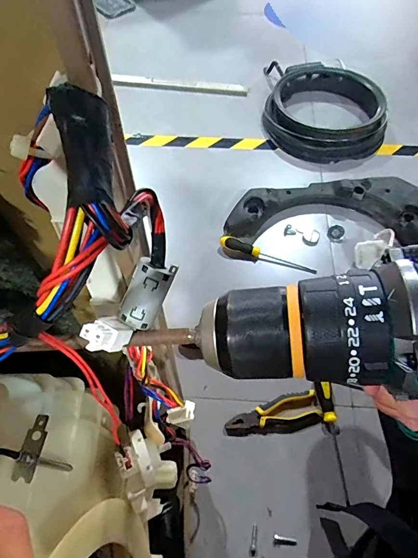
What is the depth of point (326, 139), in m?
1.147
